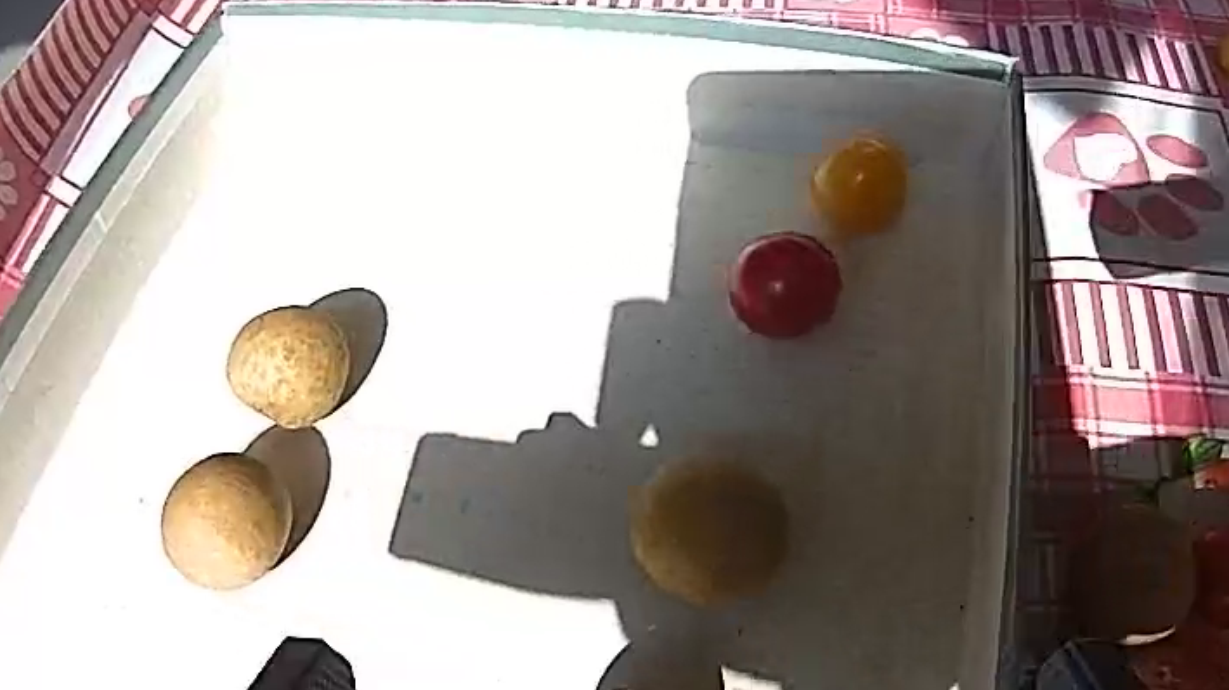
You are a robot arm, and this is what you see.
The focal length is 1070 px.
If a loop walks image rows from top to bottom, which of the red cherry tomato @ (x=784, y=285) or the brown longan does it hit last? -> The brown longan.
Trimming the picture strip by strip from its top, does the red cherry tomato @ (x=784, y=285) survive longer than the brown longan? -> No.
